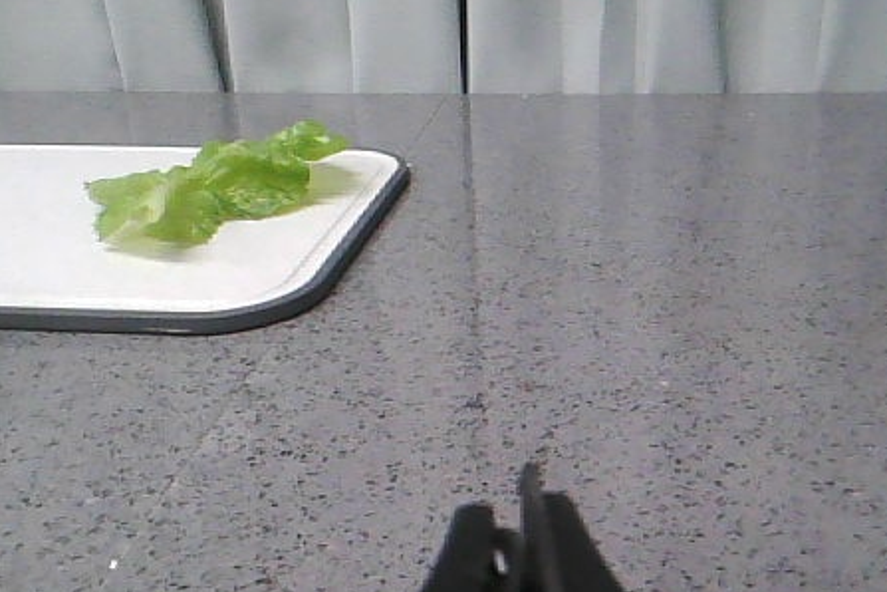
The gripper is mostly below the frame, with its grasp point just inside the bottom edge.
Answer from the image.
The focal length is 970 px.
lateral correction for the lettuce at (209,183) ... Left
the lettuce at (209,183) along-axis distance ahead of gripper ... 39 cm
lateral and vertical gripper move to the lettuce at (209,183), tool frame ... Left: 15 cm and down: 5 cm
